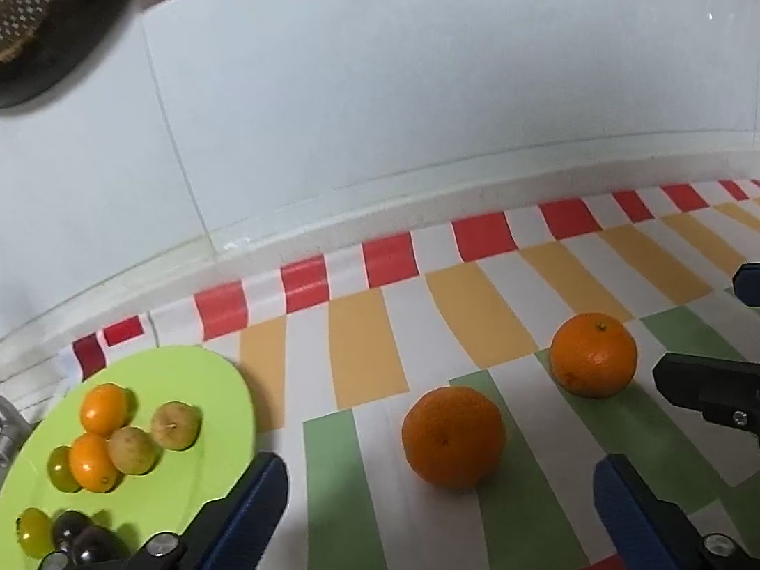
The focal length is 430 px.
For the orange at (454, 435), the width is 3.8 centimeters.
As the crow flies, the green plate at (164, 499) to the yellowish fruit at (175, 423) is 4.0 centimeters.
